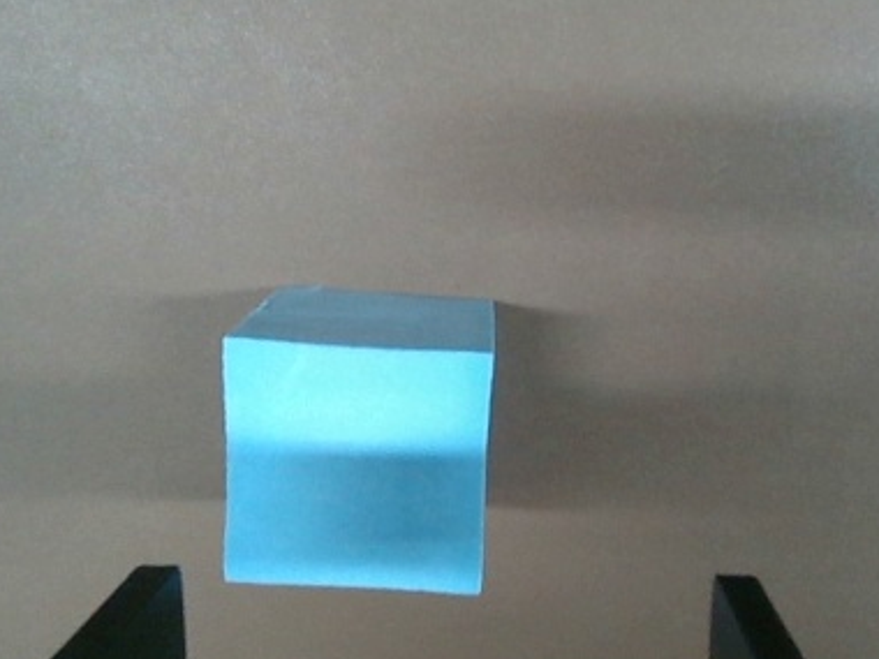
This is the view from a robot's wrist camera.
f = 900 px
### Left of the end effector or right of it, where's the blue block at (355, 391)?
left

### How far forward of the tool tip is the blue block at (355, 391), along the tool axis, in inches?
1.3

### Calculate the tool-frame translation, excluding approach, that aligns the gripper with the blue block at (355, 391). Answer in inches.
left 0.9; up 1.5

